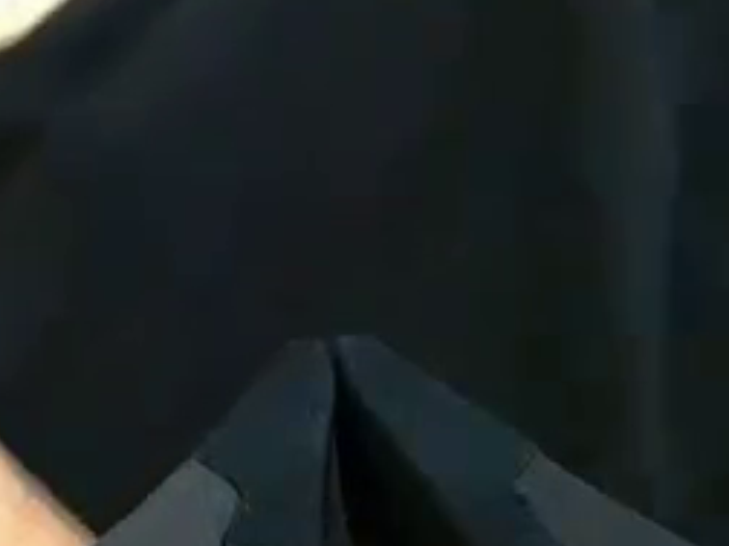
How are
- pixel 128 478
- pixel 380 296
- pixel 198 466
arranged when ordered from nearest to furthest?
pixel 198 466, pixel 128 478, pixel 380 296

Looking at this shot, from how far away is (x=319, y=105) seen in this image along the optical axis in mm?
190

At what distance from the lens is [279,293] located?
0.177 m

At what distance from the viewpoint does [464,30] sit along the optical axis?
0.669 feet

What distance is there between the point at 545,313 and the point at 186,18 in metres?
0.093

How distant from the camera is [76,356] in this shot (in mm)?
164

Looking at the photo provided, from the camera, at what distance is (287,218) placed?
182 mm

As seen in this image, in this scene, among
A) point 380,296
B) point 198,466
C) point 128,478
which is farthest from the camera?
point 380,296

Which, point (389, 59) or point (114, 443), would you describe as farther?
point (389, 59)

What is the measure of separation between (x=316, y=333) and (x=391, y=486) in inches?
3.85

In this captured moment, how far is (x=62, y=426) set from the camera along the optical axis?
16.0cm

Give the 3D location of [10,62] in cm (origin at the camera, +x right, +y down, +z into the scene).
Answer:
(-7.0, -4.2, 17.6)

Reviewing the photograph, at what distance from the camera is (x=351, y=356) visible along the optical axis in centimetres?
9.8

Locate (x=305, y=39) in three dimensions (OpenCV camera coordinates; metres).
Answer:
(-0.013, -0.049, 0.194)

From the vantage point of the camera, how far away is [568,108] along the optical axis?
0.663ft

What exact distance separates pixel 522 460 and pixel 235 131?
0.123 m

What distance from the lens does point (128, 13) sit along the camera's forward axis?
0.186m

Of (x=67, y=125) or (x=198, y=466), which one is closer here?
(x=198, y=466)

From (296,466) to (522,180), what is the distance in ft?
0.439

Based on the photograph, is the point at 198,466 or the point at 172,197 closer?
the point at 198,466

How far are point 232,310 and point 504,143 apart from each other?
6.7 centimetres

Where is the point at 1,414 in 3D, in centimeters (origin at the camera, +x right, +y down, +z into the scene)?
(-6.3, 2.5, 15.8)
